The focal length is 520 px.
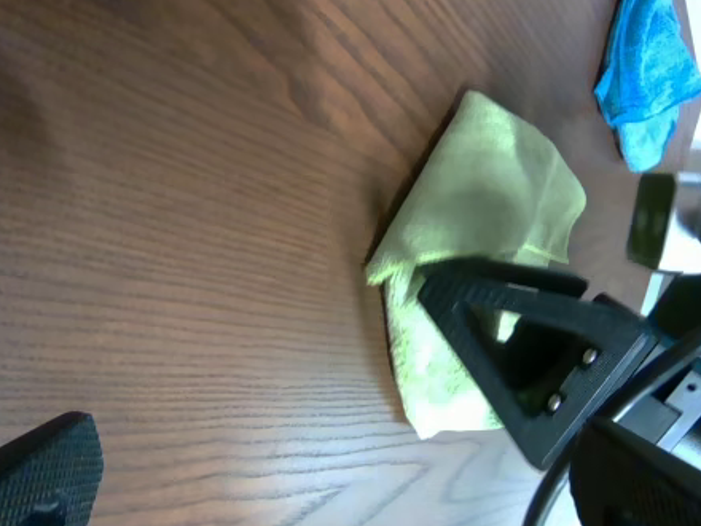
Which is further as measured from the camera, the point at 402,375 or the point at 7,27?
the point at 402,375

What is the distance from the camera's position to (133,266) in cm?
17.0

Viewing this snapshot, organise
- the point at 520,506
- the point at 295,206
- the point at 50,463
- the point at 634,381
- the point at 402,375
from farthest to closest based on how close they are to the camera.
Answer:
the point at 520,506 > the point at 402,375 > the point at 295,206 > the point at 634,381 > the point at 50,463

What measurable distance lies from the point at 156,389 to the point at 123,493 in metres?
0.04

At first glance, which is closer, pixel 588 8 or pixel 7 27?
pixel 7 27

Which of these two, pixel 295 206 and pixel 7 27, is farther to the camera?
pixel 295 206

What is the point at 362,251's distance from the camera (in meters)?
0.26

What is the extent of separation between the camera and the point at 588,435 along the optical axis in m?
0.09

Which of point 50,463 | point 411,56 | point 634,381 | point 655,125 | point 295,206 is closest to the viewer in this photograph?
point 50,463

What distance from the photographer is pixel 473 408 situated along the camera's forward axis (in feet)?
1.07

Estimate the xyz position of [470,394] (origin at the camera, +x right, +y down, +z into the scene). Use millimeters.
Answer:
(73, 80, 318)

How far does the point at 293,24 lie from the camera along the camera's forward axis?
19.5 centimetres

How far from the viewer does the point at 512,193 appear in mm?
294

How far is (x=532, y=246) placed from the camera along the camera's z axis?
0.32m

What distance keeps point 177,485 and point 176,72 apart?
6.25 inches

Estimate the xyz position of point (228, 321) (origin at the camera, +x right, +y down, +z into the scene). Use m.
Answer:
(-0.049, 0.023, 0.207)

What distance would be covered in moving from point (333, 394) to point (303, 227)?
99mm

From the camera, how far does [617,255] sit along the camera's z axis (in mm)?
672

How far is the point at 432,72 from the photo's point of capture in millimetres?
272

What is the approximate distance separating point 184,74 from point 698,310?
0.22 meters

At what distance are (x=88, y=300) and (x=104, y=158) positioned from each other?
1.77 inches

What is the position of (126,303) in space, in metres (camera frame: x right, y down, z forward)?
(-0.075, 0.014, 0.171)

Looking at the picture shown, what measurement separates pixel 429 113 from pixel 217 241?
14.5 cm
